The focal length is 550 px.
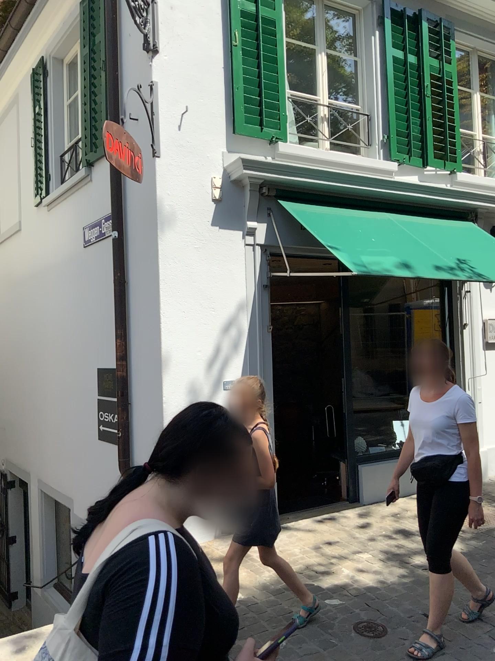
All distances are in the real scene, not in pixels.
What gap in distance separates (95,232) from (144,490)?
4.12m

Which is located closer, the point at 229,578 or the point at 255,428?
the point at 255,428

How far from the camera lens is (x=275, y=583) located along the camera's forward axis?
139 inches

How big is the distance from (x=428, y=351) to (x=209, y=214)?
7.65 feet

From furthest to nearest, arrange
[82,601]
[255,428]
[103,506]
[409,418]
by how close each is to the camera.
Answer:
1. [409,418]
2. [255,428]
3. [103,506]
4. [82,601]

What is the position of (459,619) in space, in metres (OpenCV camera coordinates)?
(1.23, 1.70, 3.21)

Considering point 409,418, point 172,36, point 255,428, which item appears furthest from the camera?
point 172,36

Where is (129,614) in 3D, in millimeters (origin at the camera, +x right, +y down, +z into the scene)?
(-209, 498, 959)

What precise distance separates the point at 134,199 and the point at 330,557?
3.20 metres

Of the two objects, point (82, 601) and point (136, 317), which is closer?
point (82, 601)

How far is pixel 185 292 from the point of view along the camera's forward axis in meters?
4.47

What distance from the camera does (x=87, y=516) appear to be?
121 centimetres

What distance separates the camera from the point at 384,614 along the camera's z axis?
126 inches

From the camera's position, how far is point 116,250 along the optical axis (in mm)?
4777

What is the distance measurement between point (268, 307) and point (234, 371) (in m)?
0.67

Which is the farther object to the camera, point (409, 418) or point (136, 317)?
point (136, 317)

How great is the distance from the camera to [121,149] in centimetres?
445

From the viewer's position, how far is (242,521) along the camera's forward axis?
2947 mm

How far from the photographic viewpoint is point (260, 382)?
120 inches

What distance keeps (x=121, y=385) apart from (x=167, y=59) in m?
2.74

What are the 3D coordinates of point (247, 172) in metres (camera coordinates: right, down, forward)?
(-0.01, -1.34, 4.75)

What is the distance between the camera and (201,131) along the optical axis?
457 cm

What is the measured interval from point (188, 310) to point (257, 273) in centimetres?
73
